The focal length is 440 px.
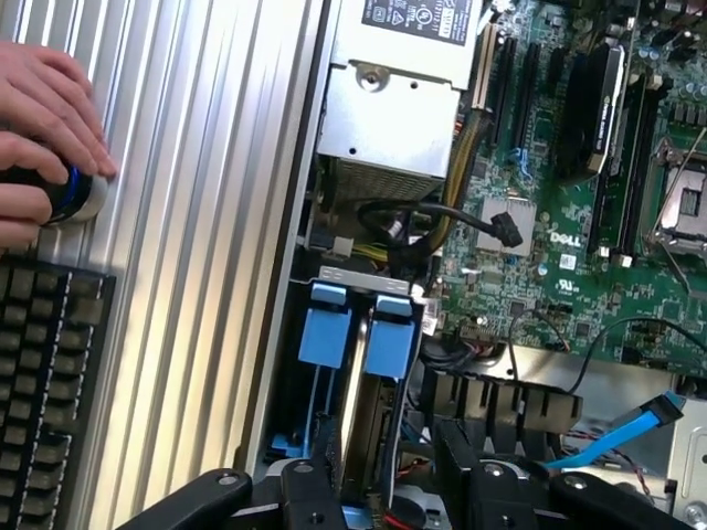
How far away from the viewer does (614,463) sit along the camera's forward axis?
11.38 inches

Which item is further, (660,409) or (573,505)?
(660,409)

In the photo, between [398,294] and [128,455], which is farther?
[128,455]

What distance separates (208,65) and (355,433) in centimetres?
32.4

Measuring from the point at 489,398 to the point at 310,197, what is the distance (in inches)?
6.82

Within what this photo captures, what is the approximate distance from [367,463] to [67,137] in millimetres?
299

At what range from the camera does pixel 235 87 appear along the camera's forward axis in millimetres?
371

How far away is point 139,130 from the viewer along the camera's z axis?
0.365 meters

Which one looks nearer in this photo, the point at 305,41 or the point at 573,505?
the point at 573,505

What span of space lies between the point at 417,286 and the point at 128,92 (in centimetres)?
29.3

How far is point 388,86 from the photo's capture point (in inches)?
8.09

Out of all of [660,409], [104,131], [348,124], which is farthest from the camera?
[104,131]

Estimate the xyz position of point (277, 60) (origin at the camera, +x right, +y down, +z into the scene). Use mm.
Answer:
(-65, -182, 373)

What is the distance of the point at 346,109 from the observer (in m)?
0.204

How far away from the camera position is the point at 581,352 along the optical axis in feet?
1.186

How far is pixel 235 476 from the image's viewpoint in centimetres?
9.5

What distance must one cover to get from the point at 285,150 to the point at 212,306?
146mm

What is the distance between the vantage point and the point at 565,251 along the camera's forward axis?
0.361 meters

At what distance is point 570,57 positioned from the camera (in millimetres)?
358

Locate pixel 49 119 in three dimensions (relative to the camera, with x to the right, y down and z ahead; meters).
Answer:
(-0.207, -0.103, 0.293)

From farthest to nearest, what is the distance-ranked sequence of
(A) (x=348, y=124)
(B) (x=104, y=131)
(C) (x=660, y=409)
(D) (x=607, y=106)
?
(B) (x=104, y=131)
(D) (x=607, y=106)
(C) (x=660, y=409)
(A) (x=348, y=124)

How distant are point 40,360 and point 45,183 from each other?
0.432ft

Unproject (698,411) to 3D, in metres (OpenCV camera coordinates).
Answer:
(0.225, 0.092, 0.280)
